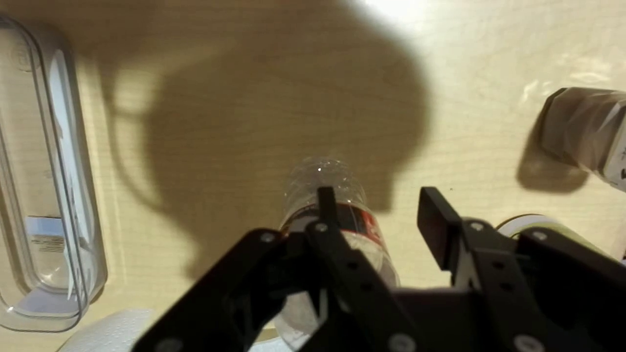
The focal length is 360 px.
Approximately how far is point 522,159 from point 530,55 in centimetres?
8.7

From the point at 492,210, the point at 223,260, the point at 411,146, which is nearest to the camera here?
the point at 223,260

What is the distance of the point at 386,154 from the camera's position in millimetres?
313

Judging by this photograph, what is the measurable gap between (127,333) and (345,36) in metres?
0.33

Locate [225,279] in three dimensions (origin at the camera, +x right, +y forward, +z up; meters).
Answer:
(-0.025, 0.098, -0.028)

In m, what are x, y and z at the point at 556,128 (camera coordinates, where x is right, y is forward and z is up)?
(0.189, 0.282, 0.038)

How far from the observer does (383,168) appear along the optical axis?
317mm

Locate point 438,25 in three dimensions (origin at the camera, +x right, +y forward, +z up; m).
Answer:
(0.096, 0.279, 0.118)

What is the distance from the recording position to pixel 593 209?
33.2 cm

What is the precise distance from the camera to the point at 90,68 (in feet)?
0.95

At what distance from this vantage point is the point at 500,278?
9.3 centimetres

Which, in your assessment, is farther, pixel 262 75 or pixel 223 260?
pixel 262 75

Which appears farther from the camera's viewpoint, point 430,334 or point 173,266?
point 173,266

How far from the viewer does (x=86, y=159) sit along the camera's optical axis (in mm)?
310

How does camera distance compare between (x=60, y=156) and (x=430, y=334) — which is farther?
(x=60, y=156)

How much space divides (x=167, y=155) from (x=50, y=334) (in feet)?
0.80

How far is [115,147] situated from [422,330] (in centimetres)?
30.6

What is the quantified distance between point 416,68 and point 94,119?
27.0cm

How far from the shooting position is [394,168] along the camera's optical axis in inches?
12.49

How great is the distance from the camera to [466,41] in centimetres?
28.2

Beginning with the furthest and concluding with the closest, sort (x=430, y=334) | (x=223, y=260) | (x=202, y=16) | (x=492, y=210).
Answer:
(x=492, y=210), (x=202, y=16), (x=223, y=260), (x=430, y=334)

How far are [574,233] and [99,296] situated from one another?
460 mm

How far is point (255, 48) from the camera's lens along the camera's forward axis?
0.930 feet
